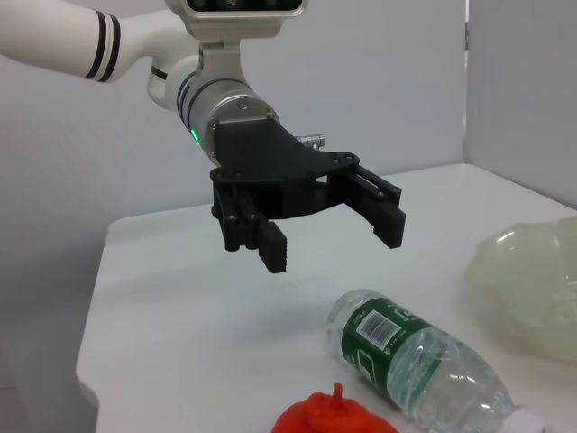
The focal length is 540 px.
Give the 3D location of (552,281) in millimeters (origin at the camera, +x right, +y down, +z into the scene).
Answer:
(244, 61, 523)

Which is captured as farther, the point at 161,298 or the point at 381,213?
the point at 161,298

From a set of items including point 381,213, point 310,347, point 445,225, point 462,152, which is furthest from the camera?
point 462,152

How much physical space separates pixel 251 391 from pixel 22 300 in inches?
22.08

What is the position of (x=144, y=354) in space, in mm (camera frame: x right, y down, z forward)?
(-134, 122, 491)

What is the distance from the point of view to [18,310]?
2.774 feet

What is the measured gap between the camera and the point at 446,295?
1.773 feet

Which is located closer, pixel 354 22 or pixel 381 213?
pixel 381 213

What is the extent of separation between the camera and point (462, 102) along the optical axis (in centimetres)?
90.3

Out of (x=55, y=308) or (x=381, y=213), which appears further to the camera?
(x=55, y=308)

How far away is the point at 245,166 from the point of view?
0.32 metres

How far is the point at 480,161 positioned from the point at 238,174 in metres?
0.69

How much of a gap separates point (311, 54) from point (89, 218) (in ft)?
1.36

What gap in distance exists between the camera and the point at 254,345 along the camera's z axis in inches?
19.23

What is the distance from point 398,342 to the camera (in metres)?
0.38

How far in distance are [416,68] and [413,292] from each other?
0.45 metres

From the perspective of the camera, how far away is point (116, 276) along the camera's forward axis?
0.65m

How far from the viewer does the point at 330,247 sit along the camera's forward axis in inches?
26.44

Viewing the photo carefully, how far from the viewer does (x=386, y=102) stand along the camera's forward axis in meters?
0.88

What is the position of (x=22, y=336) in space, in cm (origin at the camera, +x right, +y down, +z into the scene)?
(-42.6, 18.7, 86.2)

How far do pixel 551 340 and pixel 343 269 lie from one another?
0.25m

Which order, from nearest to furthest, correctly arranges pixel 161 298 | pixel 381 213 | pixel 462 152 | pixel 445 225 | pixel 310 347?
pixel 381 213
pixel 310 347
pixel 161 298
pixel 445 225
pixel 462 152

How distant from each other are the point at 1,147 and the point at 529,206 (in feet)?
2.37
